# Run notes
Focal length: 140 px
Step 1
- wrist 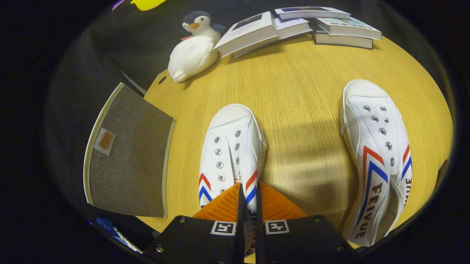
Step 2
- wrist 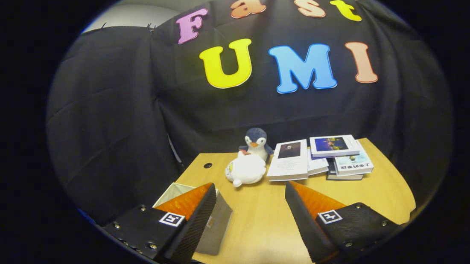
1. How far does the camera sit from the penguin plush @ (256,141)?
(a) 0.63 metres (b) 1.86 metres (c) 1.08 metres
a
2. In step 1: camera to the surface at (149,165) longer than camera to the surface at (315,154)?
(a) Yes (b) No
a
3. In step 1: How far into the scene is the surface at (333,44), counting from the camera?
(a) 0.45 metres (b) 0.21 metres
b
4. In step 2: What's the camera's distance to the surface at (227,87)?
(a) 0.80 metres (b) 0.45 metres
a
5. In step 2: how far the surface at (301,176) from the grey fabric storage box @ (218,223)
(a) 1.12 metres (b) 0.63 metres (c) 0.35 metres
c
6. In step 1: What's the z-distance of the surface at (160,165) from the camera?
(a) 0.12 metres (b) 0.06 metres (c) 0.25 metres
c
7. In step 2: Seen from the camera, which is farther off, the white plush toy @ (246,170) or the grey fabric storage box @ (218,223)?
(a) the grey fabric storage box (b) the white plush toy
b
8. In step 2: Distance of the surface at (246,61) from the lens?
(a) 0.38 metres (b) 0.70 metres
b
